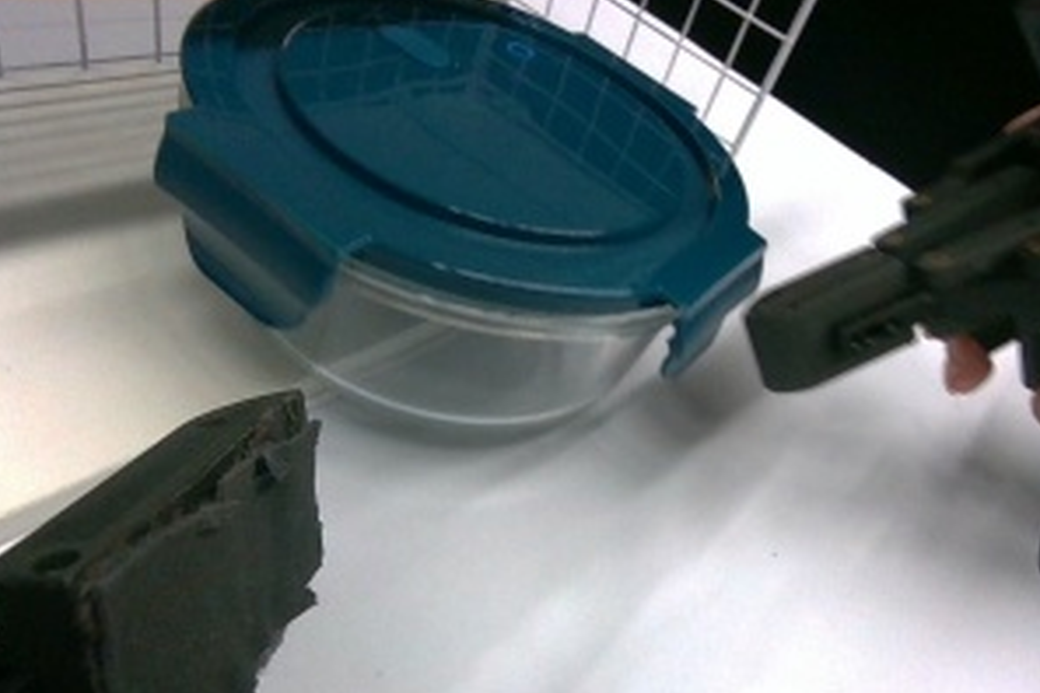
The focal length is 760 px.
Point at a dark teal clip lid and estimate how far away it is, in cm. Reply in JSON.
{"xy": [414, 134], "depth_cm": 18.5}
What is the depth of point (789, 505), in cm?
26.1
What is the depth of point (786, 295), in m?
0.192
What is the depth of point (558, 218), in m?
0.180
